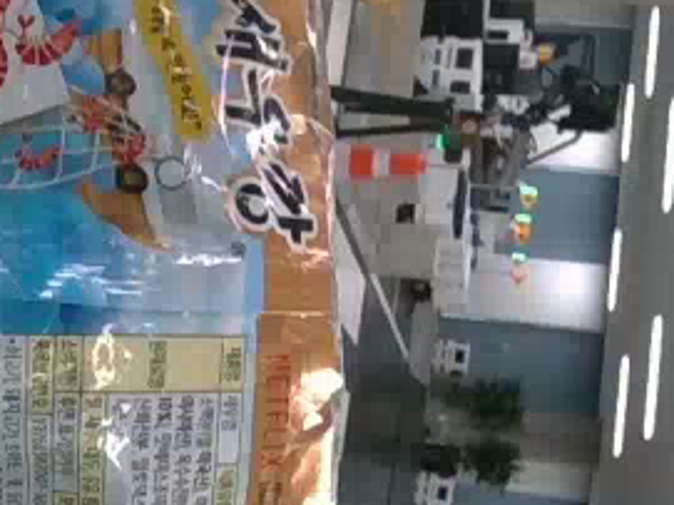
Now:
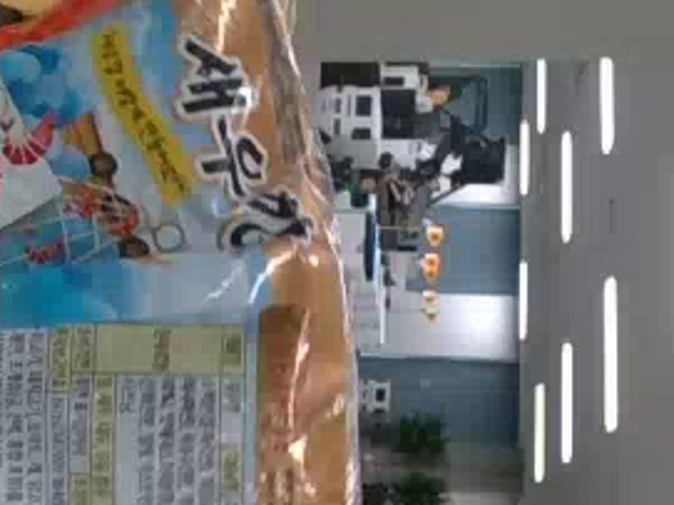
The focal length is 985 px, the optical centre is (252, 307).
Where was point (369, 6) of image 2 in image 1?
out of view
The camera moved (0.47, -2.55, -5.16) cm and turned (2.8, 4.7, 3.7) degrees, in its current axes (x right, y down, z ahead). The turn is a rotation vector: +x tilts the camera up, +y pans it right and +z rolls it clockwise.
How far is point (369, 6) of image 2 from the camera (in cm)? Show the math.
Match in image 1: out of view, so can't triangulate
Depth by eye ≈ 206.8 cm
